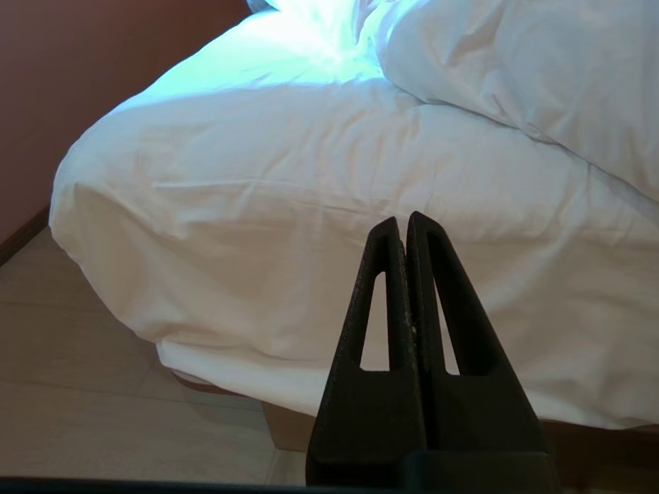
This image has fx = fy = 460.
Is pixel <83, 115> at a shallower depth than pixel <356, 185>?
a) No
b) Yes
Answer: a)
Pixel <509, 276> further away than pixel <163, 325>?
a) Yes
b) No
Answer: b)
Which sits closer to the camera, pixel <279, 109> or pixel <262, 422>, in this frame?
a) pixel <262, 422>
b) pixel <279, 109>
Answer: b)
what is distance of pixel <199, 171> to the camera
a) 151 cm
b) 84 cm
c) 47 cm
Answer: c)
What is the Euclidean distance between pixel <83, 115> and pixel <279, 109>?
a) 210 cm
b) 131 cm
Answer: b)
